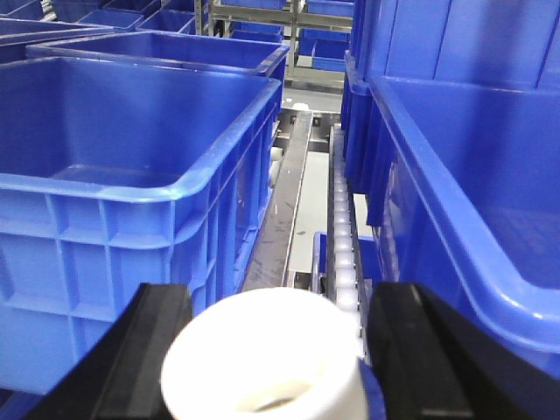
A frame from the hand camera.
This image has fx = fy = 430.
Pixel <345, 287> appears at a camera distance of 47.2 cm.
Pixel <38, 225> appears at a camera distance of 22.4 cm.
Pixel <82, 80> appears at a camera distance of 61.3 cm.
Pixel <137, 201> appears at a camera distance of 20.9 cm.
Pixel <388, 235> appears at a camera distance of 45.3 cm.
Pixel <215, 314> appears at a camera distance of 9.5 cm.
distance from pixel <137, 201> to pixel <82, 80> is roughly 48.1 cm
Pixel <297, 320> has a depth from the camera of 9.8 cm.
